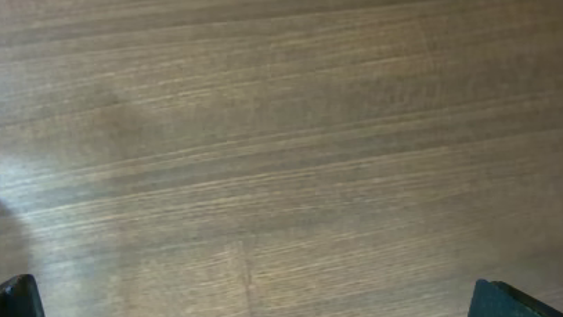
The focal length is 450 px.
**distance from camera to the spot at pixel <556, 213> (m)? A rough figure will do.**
~0.32 meters

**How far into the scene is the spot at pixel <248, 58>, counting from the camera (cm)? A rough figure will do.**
~34 centimeters

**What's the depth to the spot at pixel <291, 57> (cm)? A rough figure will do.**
~35 centimeters

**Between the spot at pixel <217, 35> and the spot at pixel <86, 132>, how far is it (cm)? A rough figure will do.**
~12 centimeters

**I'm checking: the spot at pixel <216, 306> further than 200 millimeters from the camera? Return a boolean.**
true

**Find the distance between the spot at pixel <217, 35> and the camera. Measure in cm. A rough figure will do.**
~35 centimeters

